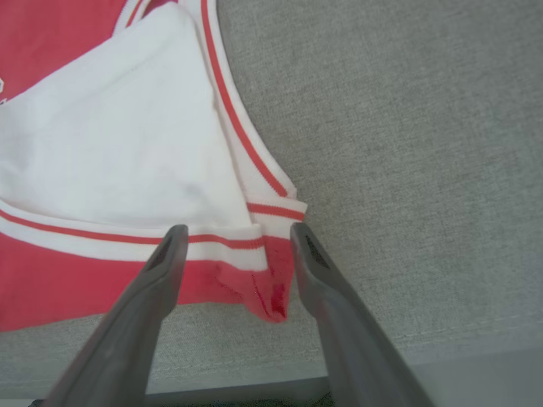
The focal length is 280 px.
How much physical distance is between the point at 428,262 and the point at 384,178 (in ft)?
0.128

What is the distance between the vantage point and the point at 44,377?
15.3 cm

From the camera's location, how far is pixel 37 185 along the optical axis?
0.136 metres

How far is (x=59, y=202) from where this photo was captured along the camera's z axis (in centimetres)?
13.5

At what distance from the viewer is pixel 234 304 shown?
13.2 cm

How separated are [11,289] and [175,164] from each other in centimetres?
12.4

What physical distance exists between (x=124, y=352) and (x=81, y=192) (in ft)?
0.348

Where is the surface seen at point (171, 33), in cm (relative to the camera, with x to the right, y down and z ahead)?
(-4.6, -7.9, 12.4)

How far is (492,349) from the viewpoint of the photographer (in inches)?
4.74

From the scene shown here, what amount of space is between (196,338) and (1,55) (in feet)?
0.653

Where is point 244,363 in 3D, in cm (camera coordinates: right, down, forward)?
(-1.3, 7.8, 13.5)

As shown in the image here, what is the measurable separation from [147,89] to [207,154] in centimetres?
4.6

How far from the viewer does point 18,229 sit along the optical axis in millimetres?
137

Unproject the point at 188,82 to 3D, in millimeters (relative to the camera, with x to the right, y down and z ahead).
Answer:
(-39, -56, 125)

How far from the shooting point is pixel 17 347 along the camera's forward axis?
153 mm

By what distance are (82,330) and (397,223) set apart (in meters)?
0.173

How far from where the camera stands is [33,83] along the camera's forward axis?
0.138 m

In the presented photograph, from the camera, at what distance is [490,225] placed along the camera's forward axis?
117 mm
